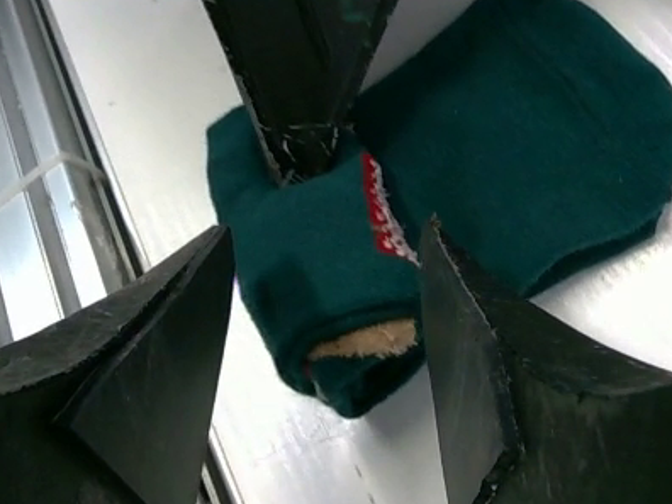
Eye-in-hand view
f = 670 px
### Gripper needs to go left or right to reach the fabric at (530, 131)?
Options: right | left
right

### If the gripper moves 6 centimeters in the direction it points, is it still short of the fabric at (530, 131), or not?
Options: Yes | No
No

